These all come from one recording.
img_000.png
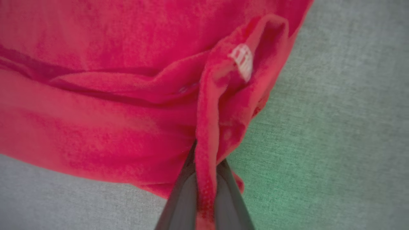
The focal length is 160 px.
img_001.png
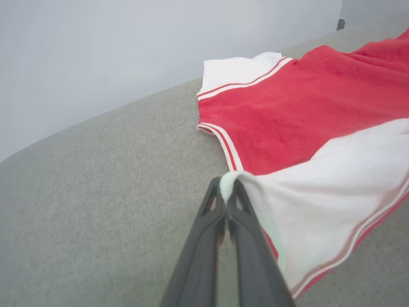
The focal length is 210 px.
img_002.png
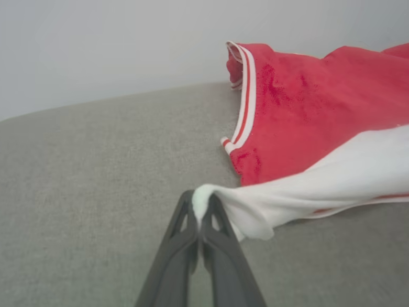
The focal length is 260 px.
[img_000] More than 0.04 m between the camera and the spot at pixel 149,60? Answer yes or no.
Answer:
yes
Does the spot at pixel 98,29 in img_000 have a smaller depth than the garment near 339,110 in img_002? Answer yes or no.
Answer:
yes
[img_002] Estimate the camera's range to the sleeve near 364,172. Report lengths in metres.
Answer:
about 0.17 m
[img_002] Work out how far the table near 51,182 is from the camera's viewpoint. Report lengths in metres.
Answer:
about 0.24 m
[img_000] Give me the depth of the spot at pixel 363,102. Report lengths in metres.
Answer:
about 0.08 m
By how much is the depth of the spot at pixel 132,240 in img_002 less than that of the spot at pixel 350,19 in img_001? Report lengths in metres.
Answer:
0.45 m
